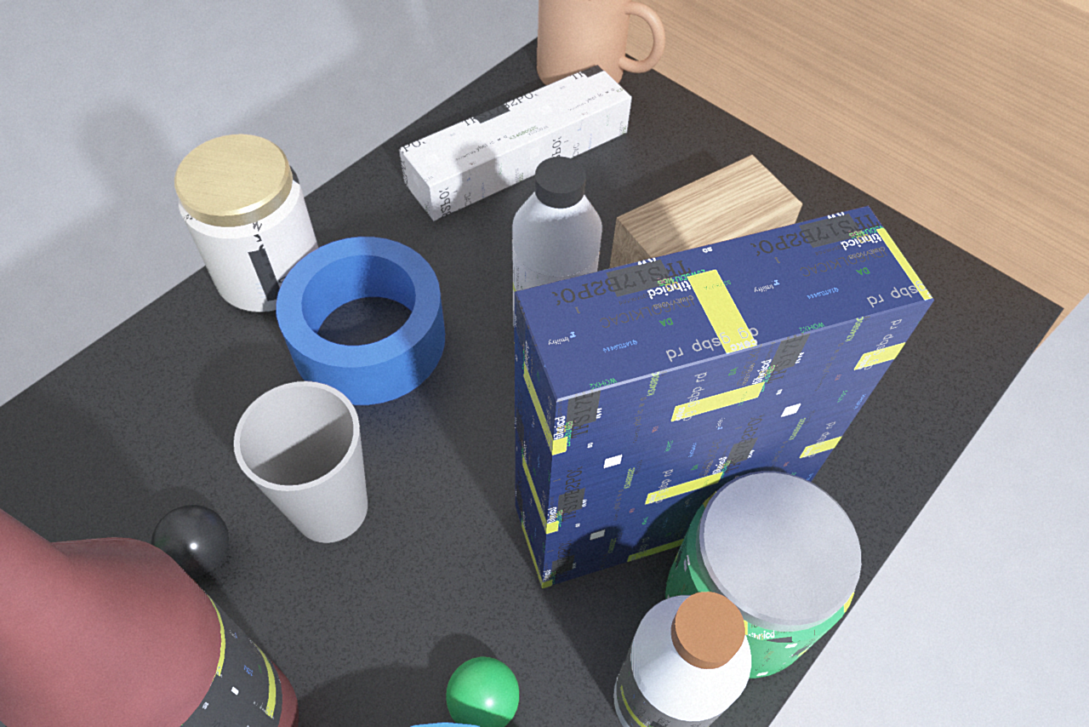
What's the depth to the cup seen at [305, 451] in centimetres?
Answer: 53.0 cm.
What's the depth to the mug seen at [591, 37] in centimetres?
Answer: 71.2 cm.
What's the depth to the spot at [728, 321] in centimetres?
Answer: 35.6 cm.
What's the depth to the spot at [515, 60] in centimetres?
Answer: 78.8 cm.
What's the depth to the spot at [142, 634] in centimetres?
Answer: 30.3 cm.
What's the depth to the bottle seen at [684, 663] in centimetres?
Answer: 38.0 cm.
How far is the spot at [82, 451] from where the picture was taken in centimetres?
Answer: 56.7 cm.
